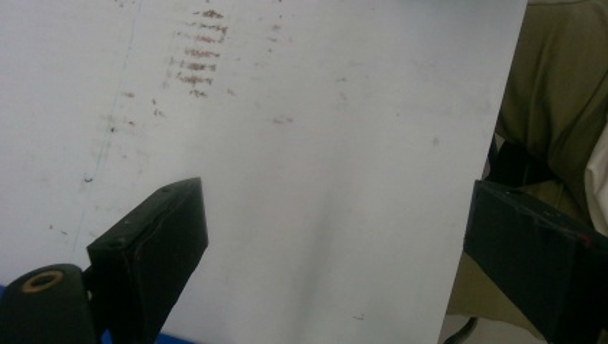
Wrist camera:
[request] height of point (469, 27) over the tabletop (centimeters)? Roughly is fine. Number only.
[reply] 0
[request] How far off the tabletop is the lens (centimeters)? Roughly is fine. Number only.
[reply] 24
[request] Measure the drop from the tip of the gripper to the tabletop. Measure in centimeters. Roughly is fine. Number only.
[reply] 13
